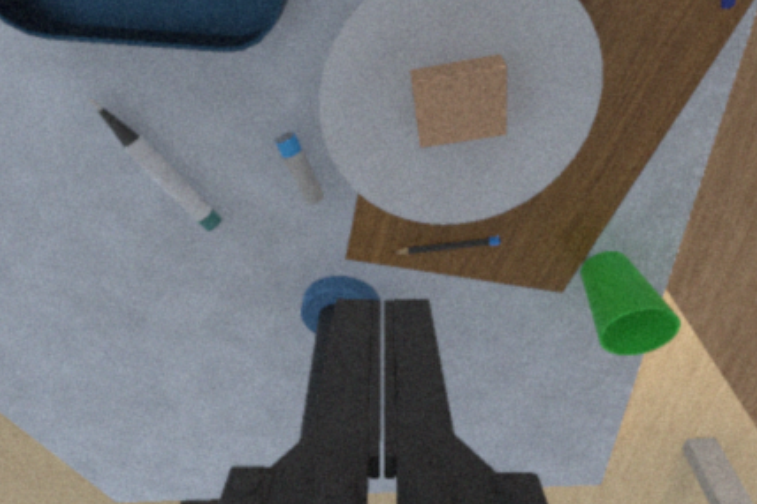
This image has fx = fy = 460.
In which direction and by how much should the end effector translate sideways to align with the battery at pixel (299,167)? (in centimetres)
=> Close to 6.9 cm left.
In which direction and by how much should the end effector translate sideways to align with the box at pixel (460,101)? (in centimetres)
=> Close to 5.8 cm right.
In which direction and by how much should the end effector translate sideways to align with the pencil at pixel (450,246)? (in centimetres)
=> Close to 7.1 cm right.
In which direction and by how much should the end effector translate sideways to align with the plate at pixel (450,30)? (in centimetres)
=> Close to 4.8 cm right.
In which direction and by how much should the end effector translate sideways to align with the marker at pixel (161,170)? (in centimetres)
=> Close to 19.1 cm left.
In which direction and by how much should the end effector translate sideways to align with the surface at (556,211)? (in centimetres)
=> Close to 16.6 cm right.
